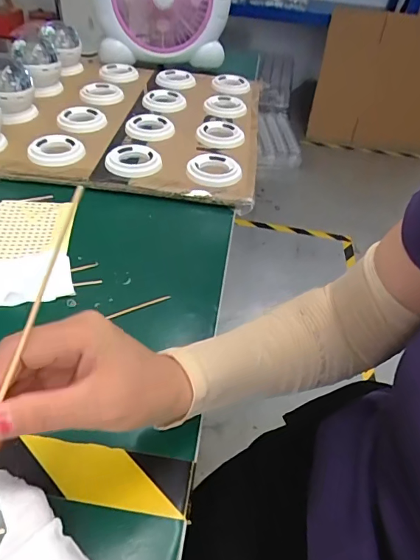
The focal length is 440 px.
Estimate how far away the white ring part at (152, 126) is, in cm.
66.1
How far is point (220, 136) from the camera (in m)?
0.656
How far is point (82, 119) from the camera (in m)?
0.658
